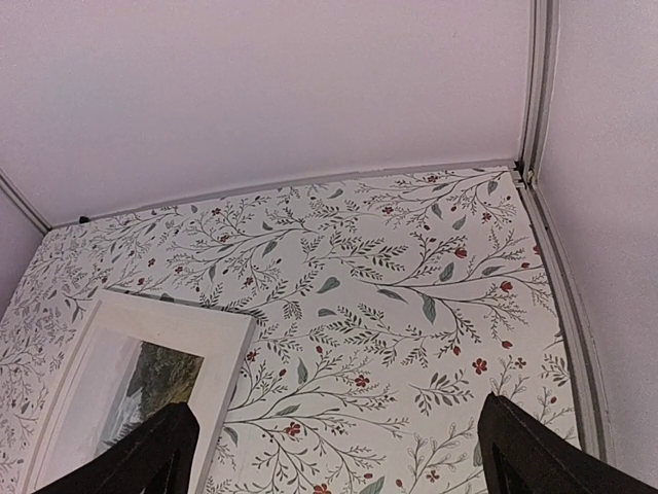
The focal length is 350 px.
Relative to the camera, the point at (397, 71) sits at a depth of 43.9 cm.
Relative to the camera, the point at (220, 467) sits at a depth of 32.1 cm.
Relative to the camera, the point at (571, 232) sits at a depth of 39.8 cm.
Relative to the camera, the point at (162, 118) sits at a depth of 52.1 cm.
